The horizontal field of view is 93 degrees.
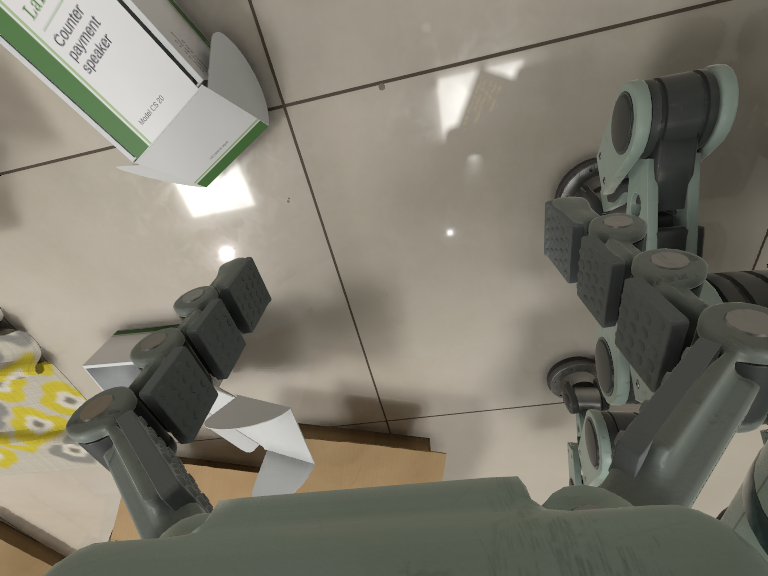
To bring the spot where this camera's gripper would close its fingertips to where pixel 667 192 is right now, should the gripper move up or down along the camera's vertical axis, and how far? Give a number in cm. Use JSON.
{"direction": "up", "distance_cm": 6.2}

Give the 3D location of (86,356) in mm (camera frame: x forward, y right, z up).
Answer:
(680, -555, -128)

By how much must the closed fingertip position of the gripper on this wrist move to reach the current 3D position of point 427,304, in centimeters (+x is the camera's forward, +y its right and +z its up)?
(43.8, 6.5, -4.0)

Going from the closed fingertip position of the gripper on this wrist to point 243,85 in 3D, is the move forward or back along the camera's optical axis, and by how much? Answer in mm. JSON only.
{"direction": "forward", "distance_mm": 242}

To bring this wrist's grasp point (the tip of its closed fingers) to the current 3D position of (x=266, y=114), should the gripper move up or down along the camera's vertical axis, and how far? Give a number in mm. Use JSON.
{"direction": "up", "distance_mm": 186}

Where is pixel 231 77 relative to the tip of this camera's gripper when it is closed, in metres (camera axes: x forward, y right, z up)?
(0.228, -0.162, 0.204)

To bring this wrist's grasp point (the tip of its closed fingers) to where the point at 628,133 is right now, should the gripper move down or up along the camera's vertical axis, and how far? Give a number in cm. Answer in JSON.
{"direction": "up", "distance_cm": 10.6}

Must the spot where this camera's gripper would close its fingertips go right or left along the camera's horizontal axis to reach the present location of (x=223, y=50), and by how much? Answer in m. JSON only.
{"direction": "left", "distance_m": 0.167}

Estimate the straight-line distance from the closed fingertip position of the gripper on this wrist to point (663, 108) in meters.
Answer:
0.26

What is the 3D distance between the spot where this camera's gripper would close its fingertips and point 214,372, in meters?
0.08

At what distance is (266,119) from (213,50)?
8.0 centimetres

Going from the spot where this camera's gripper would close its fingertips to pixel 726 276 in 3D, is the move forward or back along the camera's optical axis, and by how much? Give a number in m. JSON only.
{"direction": "forward", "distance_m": 0.059}

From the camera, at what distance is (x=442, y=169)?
46.9cm

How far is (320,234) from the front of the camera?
52.5 cm

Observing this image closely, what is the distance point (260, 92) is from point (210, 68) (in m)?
0.07

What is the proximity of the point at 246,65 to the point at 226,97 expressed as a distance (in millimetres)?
55

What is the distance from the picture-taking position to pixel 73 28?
0.33 metres

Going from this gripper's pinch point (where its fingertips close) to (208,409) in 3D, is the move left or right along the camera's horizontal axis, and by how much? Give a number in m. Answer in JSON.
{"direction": "left", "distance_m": 0.058}

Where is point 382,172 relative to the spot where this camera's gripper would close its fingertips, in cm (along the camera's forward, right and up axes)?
(32.4, -0.7, 13.6)

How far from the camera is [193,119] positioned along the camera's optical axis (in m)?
0.37
